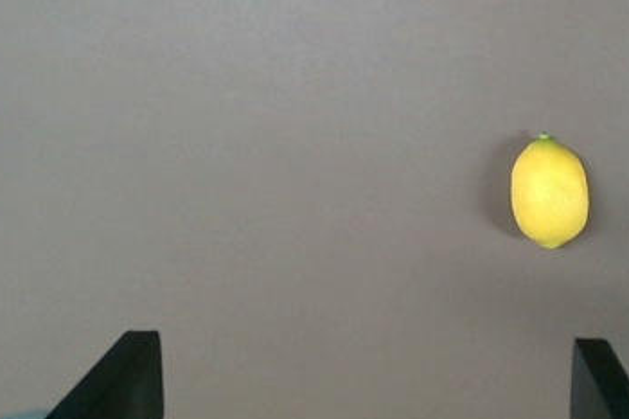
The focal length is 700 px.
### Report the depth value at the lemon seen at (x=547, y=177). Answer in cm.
The lemon seen at (x=547, y=177) sits about 55 cm away.

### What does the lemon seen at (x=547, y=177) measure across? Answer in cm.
roughly 6 cm

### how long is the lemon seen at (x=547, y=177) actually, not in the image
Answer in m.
It comes to about 0.09 m.

